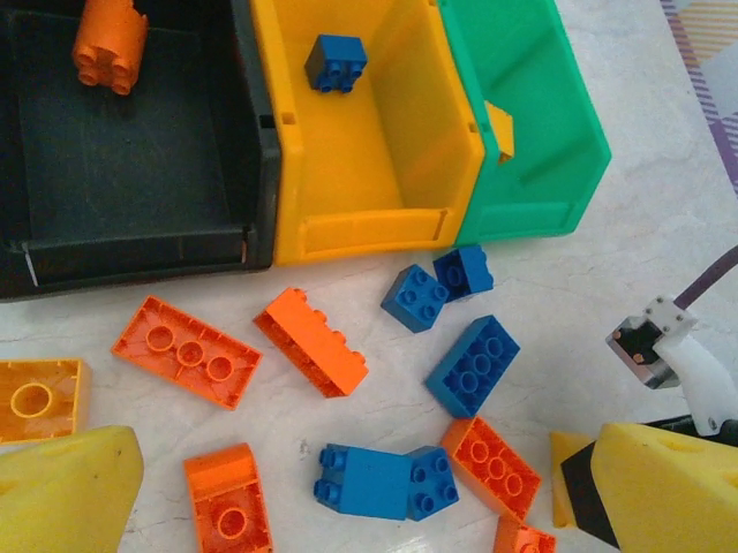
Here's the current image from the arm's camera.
If you removed whichever of the orange brick seen at (110,47) or the blue brick seen at (338,60) is further right in the image, which would remain?
Answer: The orange brick.
If the blue brick seen at (338,60) and the orange brick seen at (110,47) traded places, would the orange brick seen at (110,47) end up to the left or right of the blue brick seen at (338,60)?
Answer: Right.
